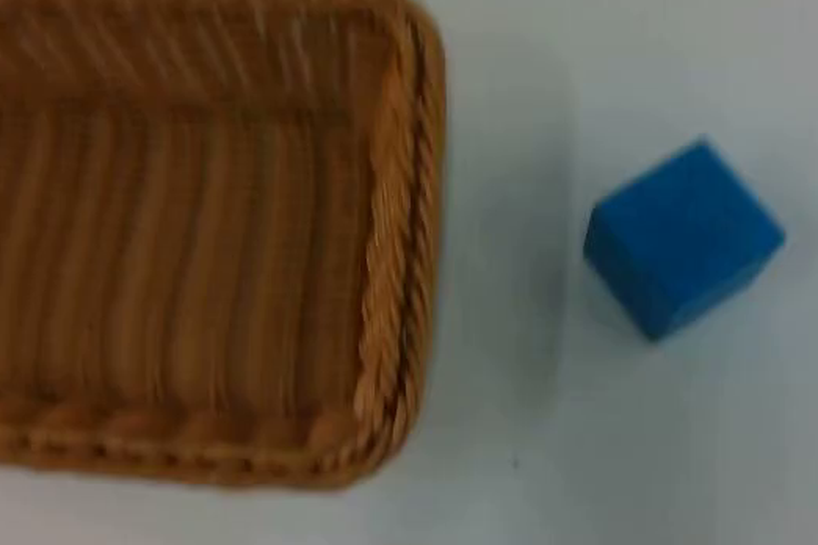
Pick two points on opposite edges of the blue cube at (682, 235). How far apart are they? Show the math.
Actual span ~ 6.4 cm
Endpoints: (610, 290), (747, 188)
Span in pixels = sqrt((747 - 610)**2 + (290 - 188)**2) = 171 px
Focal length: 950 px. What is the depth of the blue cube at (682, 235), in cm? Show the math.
Depth = focal length * actual span / span in pixels = 950 * 6.4 / 171 = 35.6 cm
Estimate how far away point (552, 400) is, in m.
0.373
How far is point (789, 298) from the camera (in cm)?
38.4
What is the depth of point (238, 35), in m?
0.369
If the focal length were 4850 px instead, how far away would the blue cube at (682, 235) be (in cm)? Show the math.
Depth = focal length * actual span / span in pixels = 4850 * 6.4 / 171 = 181.5 cm
